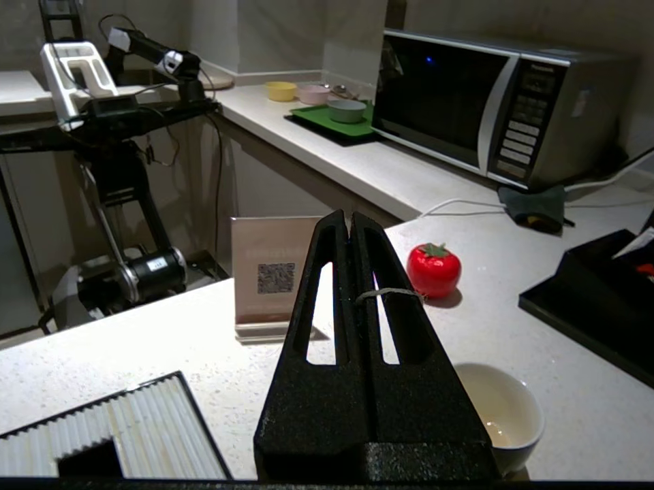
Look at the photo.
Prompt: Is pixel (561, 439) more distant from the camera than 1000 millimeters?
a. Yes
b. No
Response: b

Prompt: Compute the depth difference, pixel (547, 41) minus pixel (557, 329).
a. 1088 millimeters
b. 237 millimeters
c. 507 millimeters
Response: c

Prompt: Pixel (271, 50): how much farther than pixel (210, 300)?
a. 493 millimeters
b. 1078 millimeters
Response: b

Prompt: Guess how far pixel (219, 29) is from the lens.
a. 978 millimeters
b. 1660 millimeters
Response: b

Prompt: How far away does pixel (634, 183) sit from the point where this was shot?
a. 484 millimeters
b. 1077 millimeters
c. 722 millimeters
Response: b

